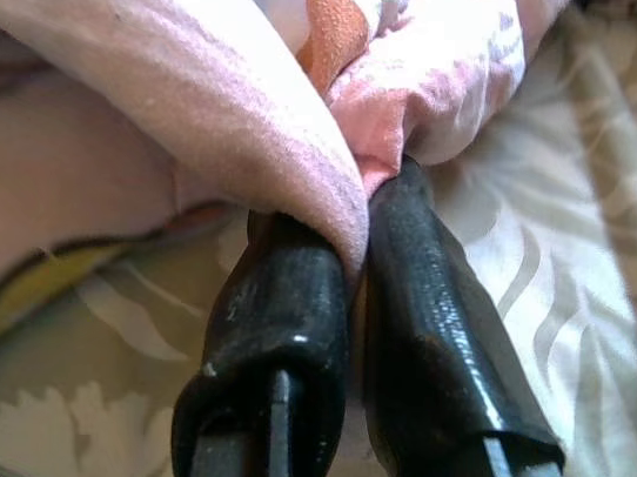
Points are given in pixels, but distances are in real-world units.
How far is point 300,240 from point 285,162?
0.034ft

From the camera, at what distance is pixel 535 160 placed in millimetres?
151

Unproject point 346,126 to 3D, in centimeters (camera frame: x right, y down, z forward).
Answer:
(0.4, -1.9, 7.8)

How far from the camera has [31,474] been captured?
0.472 ft

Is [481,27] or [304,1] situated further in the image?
[481,27]

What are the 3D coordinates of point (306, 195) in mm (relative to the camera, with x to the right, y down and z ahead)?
(-2, -6, 62)

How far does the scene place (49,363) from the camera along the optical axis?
5.23 inches

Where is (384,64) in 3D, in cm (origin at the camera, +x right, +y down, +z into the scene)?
(1.2, -3.1, 8.3)

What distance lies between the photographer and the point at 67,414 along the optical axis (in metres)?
0.14

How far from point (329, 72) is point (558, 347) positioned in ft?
0.31

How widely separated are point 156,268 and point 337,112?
0.08 meters

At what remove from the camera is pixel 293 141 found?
0.199 ft

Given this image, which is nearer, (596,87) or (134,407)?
(134,407)

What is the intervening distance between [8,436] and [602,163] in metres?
0.20

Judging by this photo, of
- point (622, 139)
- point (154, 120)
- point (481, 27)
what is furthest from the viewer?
point (622, 139)

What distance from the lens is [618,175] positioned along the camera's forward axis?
0.15m

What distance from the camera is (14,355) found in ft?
0.44

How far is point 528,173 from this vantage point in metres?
0.15

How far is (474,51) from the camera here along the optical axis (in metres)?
0.10

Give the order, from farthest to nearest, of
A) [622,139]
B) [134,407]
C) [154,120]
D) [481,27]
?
[622,139] → [134,407] → [481,27] → [154,120]

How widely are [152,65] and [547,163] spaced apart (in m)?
0.13

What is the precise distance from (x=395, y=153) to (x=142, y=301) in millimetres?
91
